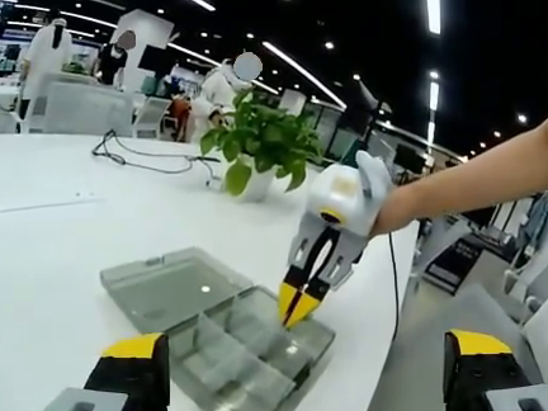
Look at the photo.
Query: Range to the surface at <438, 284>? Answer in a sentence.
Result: The range from the camera to the surface at <438, 284> is 103 in.
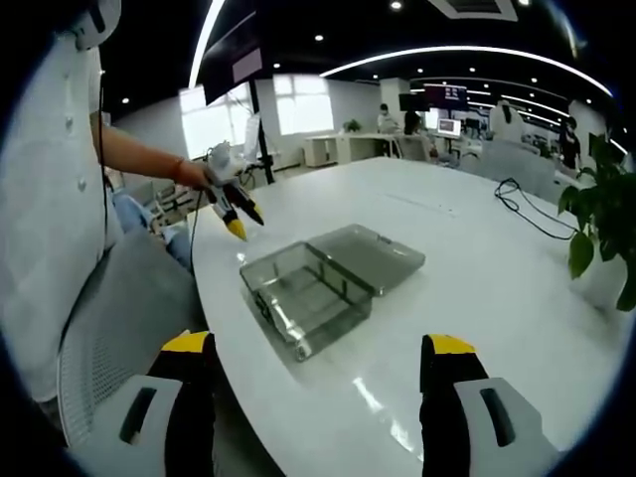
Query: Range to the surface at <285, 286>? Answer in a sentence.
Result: The range from the camera to the surface at <285, 286> is 13 in.
